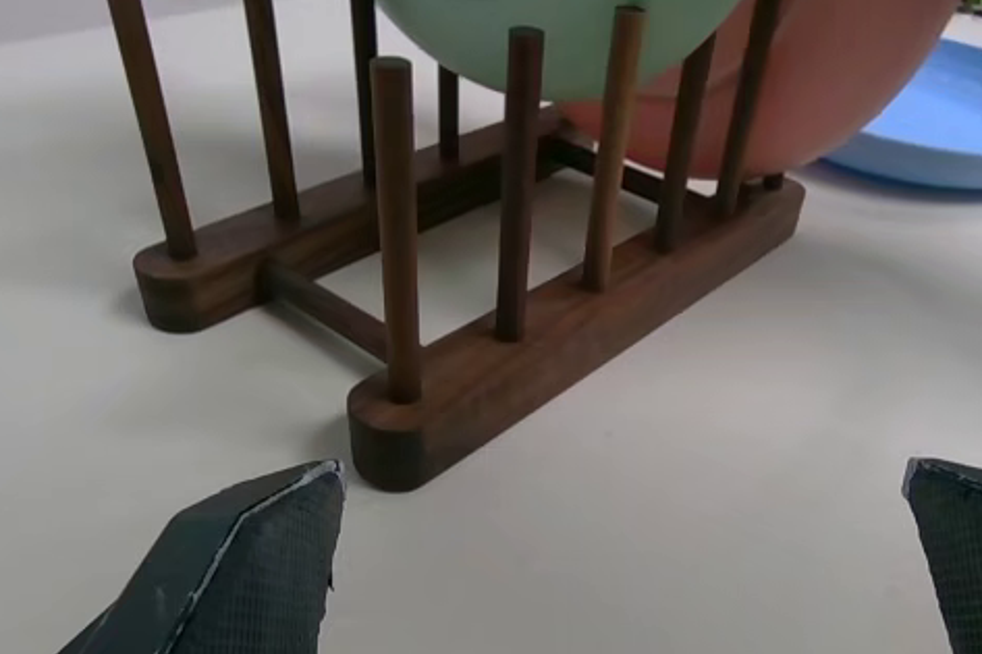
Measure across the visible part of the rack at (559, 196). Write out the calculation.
Real span ≈ 21.4 cm
Edge pixels: (165, 232), (781, 176)
Span in pixels = √((781 − 165)² + (232 − 176)²) = 619 px
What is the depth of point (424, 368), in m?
0.209
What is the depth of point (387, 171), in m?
0.161
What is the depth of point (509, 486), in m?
0.201
